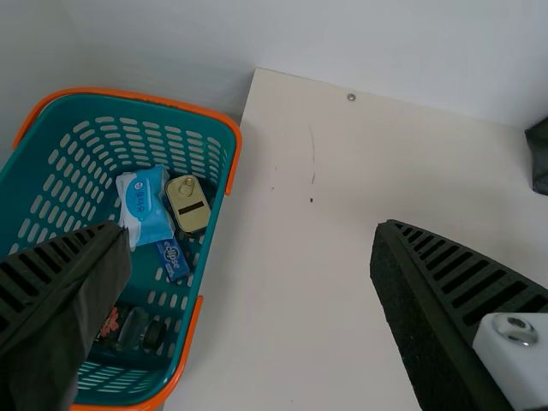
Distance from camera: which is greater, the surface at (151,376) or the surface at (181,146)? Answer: the surface at (181,146)
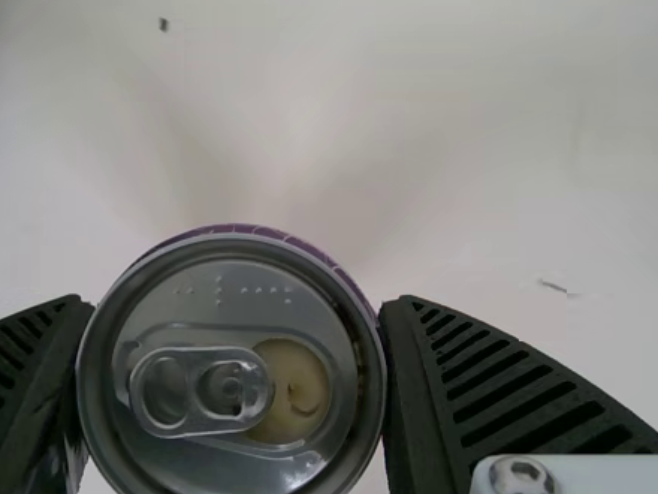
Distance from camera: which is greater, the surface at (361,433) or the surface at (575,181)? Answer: the surface at (575,181)
